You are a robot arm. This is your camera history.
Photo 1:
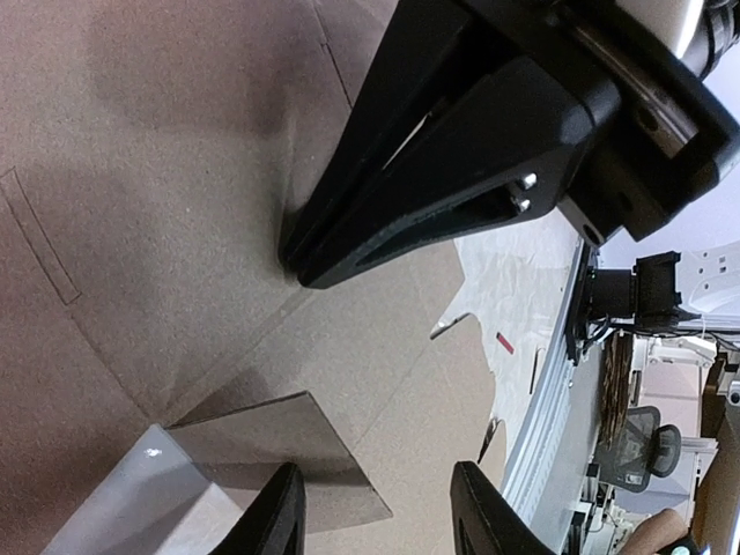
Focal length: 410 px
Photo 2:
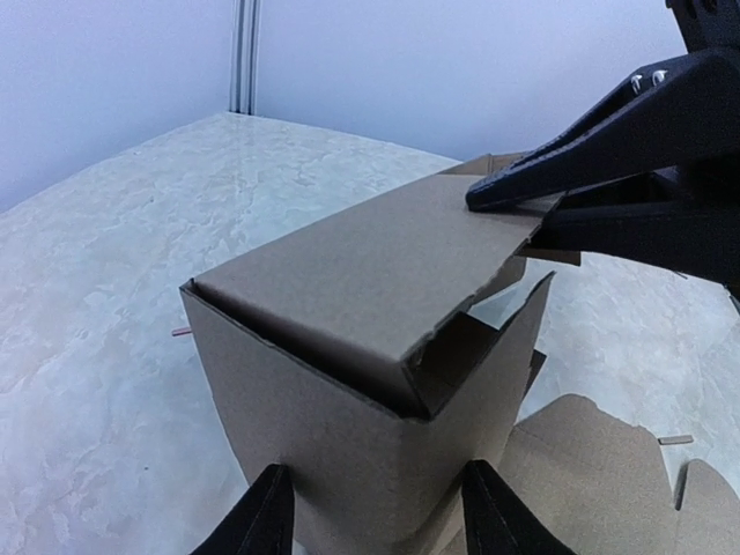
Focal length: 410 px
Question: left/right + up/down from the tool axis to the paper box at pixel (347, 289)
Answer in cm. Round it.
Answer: 1 cm to the left, then 5 cm up.

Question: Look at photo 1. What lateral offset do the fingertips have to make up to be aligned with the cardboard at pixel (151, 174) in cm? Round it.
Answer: 5 cm to the left.

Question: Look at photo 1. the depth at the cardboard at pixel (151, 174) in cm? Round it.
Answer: 8 cm.

